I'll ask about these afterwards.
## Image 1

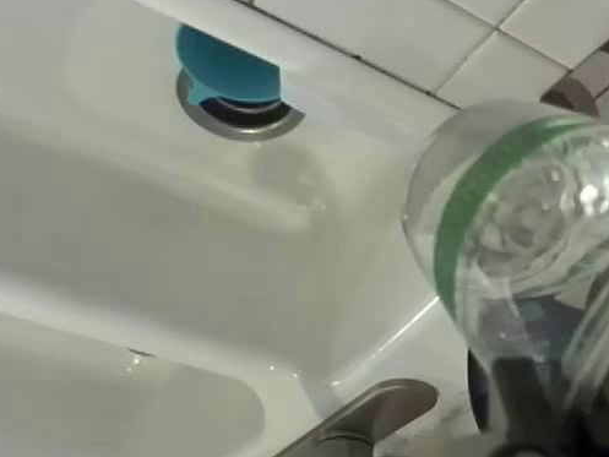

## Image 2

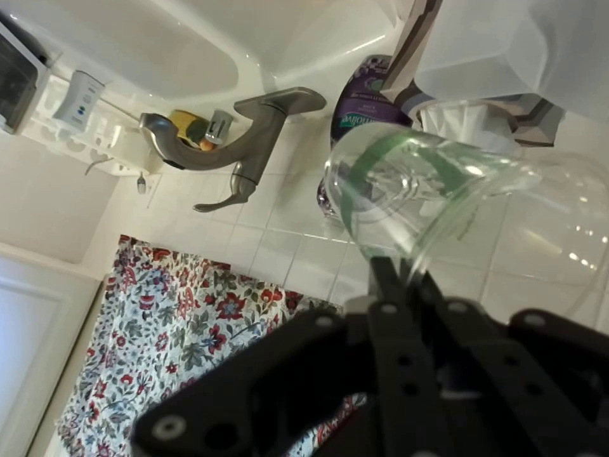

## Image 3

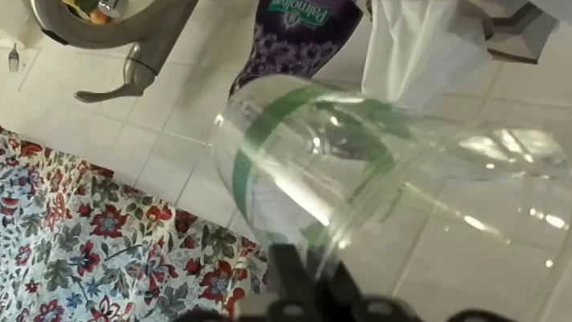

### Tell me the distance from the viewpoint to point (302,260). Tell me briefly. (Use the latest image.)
Close to 15.1 centimeters.

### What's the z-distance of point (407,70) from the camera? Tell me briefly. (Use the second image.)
Roughly 41.7 centimeters from the viewpoint.

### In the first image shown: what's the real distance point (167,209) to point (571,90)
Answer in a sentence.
They're about 47.9 centimeters apart.

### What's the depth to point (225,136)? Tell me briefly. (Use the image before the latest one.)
Maybe 110.0 centimeters.

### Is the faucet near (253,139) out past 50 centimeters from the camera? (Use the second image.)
yes

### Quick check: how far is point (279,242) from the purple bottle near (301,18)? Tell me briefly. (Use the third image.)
roughly 46.7 centimeters

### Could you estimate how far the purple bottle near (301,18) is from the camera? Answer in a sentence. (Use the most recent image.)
I'd estimate 60.4 centimeters.

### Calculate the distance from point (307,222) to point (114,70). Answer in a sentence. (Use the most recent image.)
I get 104.8 centimeters.

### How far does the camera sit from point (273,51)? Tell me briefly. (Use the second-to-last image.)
Around 81.0 centimeters.

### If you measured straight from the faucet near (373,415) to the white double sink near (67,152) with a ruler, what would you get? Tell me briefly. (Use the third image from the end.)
38.1 centimeters or so.

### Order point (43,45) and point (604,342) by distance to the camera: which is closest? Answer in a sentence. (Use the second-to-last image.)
The nearer one is point (604,342).

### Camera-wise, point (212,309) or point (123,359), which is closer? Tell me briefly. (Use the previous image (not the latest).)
Going with point (212,309).

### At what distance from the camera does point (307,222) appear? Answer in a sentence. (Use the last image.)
It's about 16.5 centimeters away.

